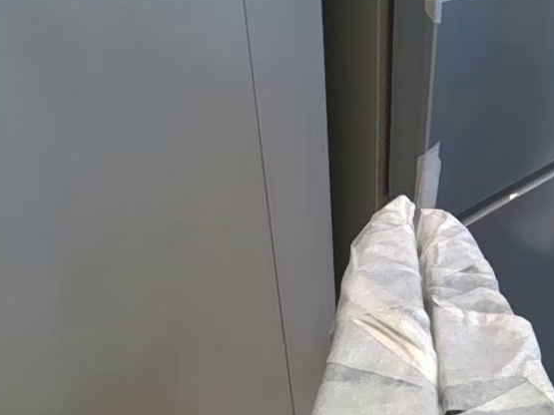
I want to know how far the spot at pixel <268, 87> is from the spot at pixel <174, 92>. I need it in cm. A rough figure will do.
8 centimetres

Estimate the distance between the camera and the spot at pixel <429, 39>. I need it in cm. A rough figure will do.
49 centimetres

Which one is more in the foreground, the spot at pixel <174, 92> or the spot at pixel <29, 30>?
the spot at pixel <29, 30>

